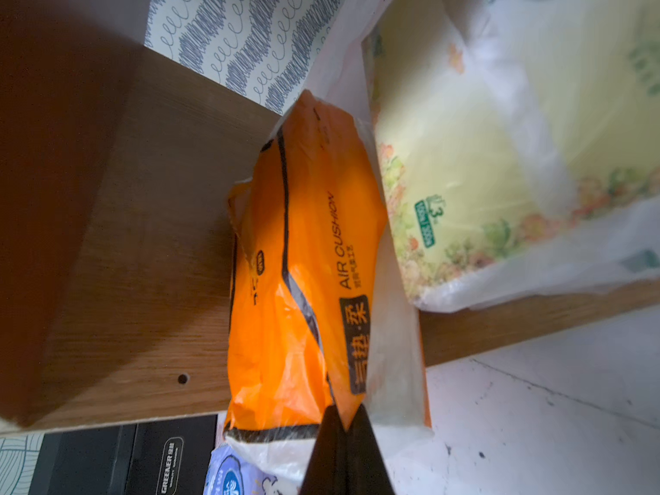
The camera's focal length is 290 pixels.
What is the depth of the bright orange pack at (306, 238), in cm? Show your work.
Physical span ≈ 13.8 cm
Opposite edges: (304, 437), (309, 93)
Span in the image = √((309 − 304)² + (437 − 93)²) = 344 px
Distance = focal length × physical span ÷ span in the image = 290 × 13.8 ÷ 344 = 11.6 cm
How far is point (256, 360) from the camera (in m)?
0.115
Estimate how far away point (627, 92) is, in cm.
5.7
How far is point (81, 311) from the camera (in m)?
0.142
